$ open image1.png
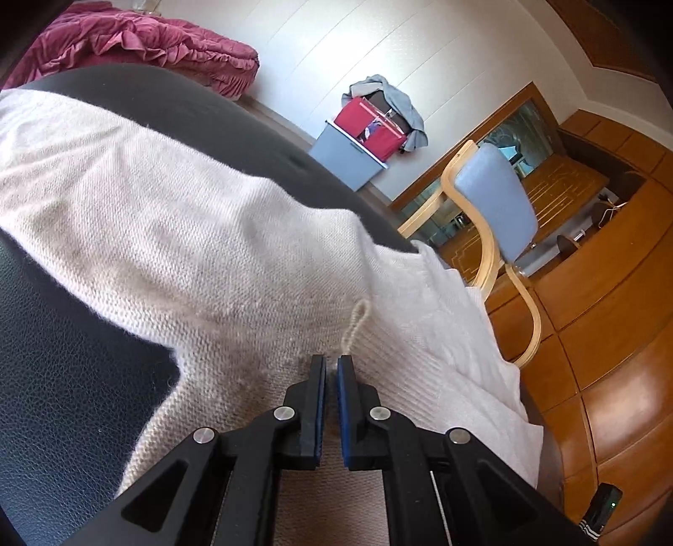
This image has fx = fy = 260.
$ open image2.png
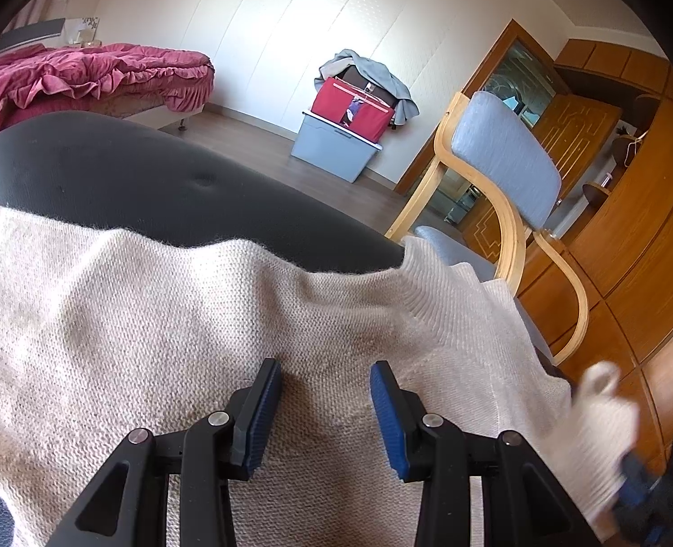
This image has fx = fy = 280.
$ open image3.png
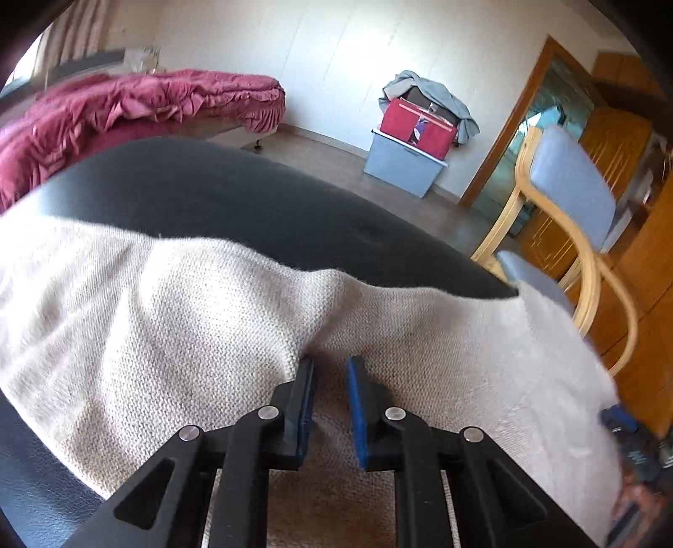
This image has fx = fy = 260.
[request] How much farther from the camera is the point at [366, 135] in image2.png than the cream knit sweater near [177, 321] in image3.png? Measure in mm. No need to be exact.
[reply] 1594mm
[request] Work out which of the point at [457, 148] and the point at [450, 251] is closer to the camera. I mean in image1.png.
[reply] The point at [457, 148]
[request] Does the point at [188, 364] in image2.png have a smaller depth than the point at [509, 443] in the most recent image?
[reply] Yep
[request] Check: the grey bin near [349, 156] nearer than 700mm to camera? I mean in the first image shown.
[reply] Nope
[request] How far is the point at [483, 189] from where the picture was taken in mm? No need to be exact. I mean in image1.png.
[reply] Approx. 636mm
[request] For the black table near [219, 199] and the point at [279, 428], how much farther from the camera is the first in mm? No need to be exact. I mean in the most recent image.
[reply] Approx. 111mm
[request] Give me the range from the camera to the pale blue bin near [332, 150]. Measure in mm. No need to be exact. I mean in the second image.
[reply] Approx. 1812mm
